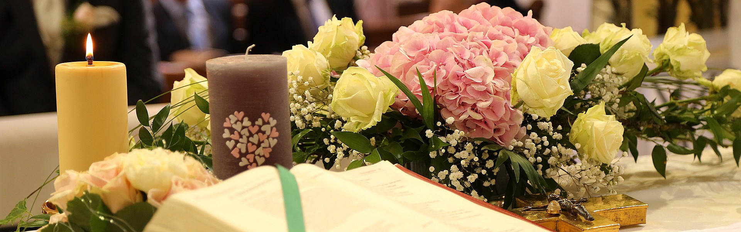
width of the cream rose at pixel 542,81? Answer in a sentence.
I'd say 6.8 cm.

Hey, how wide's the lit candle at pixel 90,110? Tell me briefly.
About 6.7 cm across.

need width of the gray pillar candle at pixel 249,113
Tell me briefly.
roughly 7.2 cm

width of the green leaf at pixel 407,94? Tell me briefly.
Somewhere near 1.9 cm.

